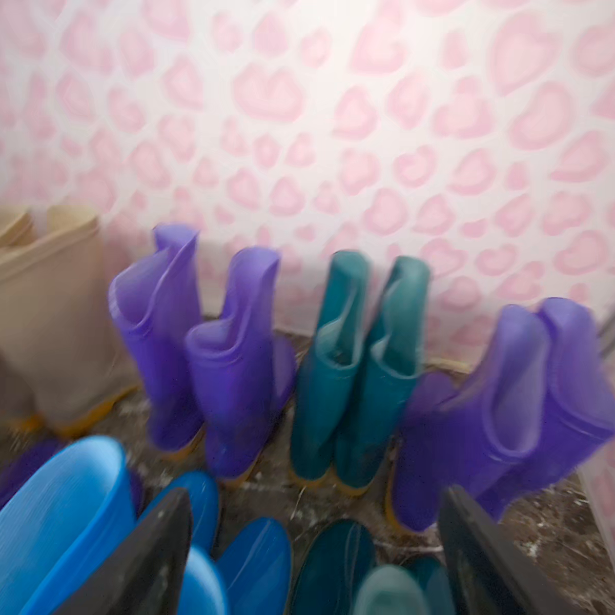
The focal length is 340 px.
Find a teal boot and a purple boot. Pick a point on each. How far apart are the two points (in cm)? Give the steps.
Teal boot: pixel (329, 368), depth ≈ 27.7 cm
Purple boot: pixel (469, 432), depth ≈ 27.9 cm
Offset in the image plane ≈ 12.4 cm
Depth offset = 27.9 - 27.7 = 0.2 cm
Total distance = √(offset in the image plane² + depth offset²) = √(12.4² + 0.2²) = 12.4 cm
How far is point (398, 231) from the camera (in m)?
0.558
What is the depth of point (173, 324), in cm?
34.9
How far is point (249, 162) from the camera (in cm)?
53.5
